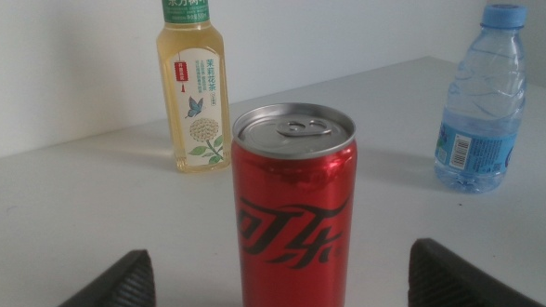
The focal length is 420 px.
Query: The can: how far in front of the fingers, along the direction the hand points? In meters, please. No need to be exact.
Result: 0.05
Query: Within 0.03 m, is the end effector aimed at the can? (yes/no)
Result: Yes
